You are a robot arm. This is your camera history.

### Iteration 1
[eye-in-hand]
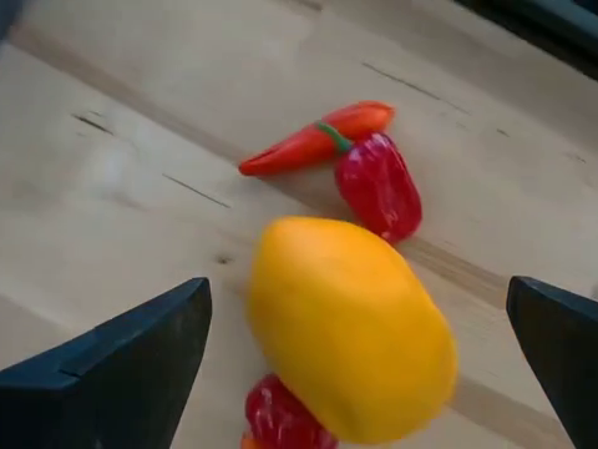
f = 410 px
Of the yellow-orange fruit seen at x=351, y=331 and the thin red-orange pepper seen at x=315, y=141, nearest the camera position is the yellow-orange fruit.

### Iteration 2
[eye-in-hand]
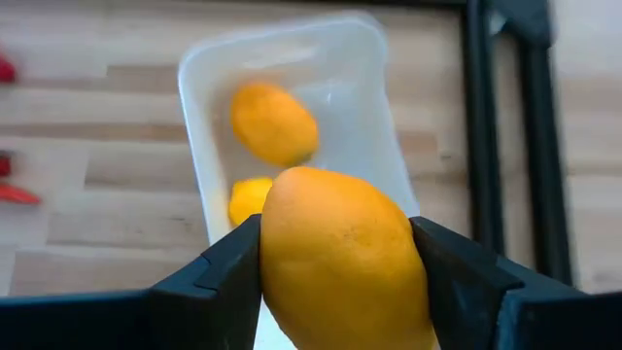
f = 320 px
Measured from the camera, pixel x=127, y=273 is 25.5 cm away.
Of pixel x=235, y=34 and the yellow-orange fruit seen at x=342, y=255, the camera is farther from pixel x=235, y=34.
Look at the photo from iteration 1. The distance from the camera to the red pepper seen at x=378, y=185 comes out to 13.4 cm.
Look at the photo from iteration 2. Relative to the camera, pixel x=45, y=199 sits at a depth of 26.1 cm.
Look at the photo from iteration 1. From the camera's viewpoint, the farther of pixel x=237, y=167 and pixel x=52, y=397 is pixel x=237, y=167.
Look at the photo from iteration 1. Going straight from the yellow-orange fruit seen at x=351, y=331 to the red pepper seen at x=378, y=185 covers 5.3 cm.
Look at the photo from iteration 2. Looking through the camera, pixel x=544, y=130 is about 27.7 cm away.
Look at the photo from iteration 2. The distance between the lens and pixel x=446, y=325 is 8.1 cm.
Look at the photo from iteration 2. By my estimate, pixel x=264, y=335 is 24.7 cm from the camera.
